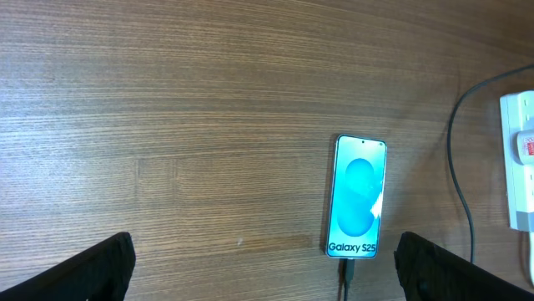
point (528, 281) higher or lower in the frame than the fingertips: Lower.
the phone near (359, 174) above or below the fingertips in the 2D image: Above.
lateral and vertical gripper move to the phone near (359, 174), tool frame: 11.2 centimeters to the right / 9.8 centimeters down.
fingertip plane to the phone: 21.4 centimeters.
